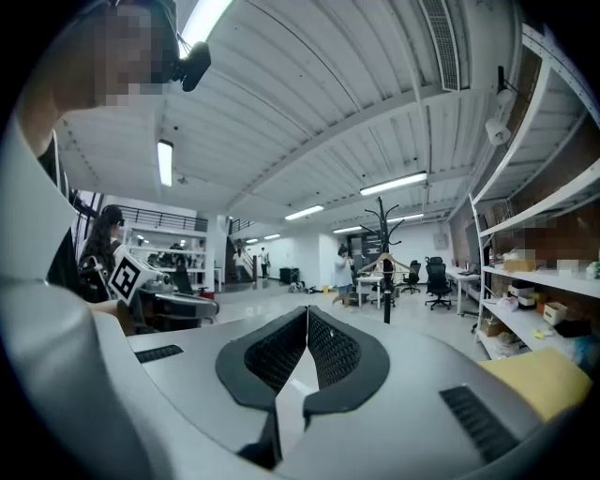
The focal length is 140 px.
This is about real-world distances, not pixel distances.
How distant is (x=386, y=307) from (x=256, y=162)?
2.733 metres

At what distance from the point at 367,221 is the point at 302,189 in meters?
3.160

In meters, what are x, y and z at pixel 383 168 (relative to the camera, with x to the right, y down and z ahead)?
(1.450, -1.341, 2.313)

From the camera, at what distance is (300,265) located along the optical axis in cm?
587.4

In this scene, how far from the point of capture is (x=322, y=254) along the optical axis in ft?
18.102

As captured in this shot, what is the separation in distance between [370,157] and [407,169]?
88.0 centimetres

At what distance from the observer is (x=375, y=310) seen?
119.67 inches

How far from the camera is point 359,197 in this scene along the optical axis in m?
3.341

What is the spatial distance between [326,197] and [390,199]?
186.1 centimetres

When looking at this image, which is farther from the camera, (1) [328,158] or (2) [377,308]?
(2) [377,308]

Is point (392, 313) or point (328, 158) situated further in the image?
point (392, 313)

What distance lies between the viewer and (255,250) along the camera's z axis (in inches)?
237.14

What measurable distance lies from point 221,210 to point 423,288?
7388 millimetres

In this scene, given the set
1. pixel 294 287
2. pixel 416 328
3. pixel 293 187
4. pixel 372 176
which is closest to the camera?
pixel 416 328

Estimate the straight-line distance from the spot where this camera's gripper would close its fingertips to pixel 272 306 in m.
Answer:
4.223

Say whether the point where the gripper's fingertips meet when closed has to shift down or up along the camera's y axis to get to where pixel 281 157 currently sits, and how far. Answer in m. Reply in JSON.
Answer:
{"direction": "up", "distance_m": 1.410}

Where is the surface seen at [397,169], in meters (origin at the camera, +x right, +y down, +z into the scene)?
(1.719, -1.341, 2.275)

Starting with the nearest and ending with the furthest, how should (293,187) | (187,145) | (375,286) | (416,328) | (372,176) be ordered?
(187,145) < (416,328) < (372,176) < (293,187) < (375,286)

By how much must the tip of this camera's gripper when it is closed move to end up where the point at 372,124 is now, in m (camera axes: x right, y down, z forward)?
(0.736, -1.330, 1.122)

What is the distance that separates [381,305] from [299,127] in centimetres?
422.8

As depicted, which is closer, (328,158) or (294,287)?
(328,158)

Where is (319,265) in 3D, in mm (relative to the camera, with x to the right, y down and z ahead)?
(483, 1003, 5357)

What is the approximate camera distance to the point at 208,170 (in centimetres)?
226.3

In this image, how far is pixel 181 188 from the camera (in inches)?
106.00

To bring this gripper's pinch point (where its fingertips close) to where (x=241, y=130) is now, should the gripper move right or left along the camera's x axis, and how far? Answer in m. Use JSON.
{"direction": "left", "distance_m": 0.864}

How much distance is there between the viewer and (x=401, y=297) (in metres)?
3.717

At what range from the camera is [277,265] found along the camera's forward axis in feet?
21.170
